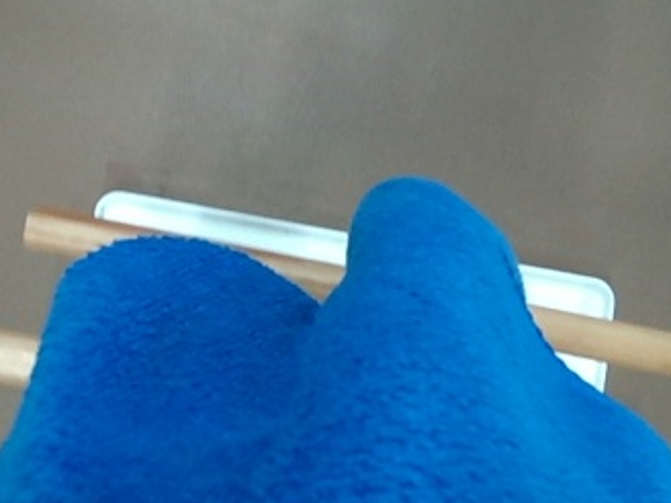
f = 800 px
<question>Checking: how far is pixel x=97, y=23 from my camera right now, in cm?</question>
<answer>roughly 36.7 cm</answer>
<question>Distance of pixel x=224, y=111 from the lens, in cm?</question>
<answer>roughly 36.8 cm</answer>
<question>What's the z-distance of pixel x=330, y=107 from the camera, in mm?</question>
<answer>roughly 373 mm</answer>
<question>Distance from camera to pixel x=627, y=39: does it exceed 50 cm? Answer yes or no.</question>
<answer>no</answer>
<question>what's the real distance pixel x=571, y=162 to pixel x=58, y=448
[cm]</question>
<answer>roughly 34.4 cm</answer>
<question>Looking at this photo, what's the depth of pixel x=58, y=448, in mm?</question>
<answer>roughly 71 mm</answer>
